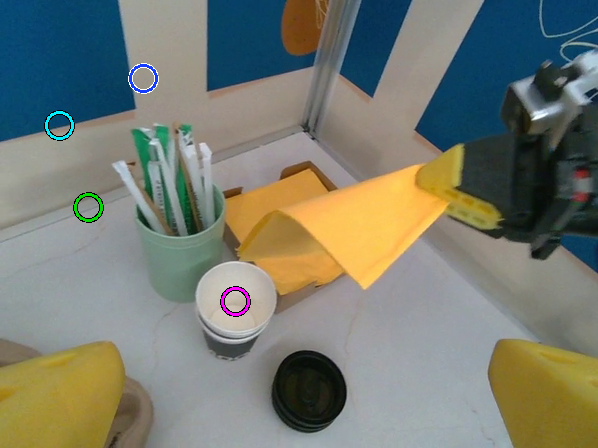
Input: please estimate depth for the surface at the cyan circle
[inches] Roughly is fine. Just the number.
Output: 20
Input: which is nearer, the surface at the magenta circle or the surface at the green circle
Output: surface at the magenta circle
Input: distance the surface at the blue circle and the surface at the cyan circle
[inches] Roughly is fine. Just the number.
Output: 5
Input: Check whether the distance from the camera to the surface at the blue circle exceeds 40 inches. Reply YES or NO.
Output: NO.
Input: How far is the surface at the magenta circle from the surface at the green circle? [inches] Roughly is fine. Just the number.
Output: 12
